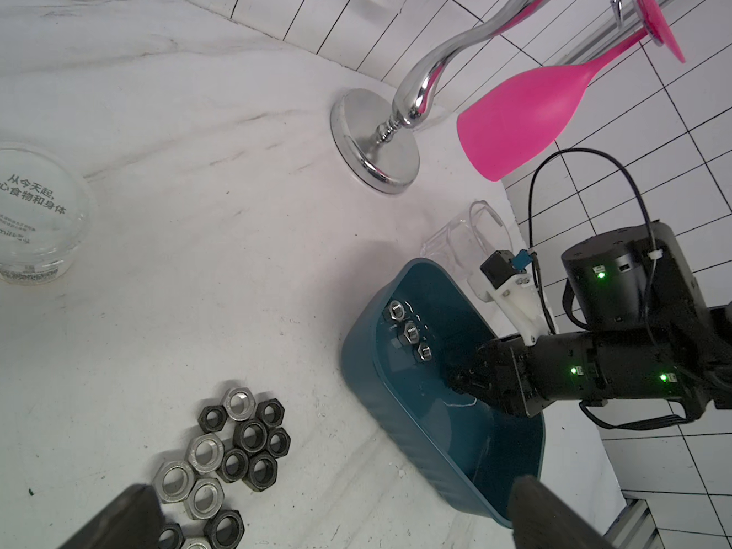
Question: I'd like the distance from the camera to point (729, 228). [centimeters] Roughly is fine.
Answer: approx. 62cm

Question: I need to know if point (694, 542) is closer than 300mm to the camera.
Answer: no

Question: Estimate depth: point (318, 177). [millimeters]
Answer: approx. 442mm

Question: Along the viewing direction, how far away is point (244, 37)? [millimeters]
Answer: approx. 447mm

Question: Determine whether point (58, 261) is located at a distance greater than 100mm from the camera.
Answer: yes

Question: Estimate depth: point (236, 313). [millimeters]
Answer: approx. 313mm

